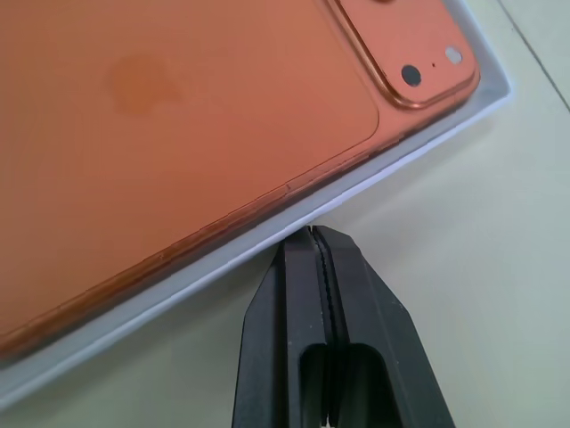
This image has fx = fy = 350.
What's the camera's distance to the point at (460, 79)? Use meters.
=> 0.103 m
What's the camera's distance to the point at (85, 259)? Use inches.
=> 2.8 in
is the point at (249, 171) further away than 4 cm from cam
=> yes
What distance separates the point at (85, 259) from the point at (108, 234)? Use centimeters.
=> 0.7 cm
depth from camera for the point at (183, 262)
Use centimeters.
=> 7.8 cm
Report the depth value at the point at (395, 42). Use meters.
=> 0.102 m
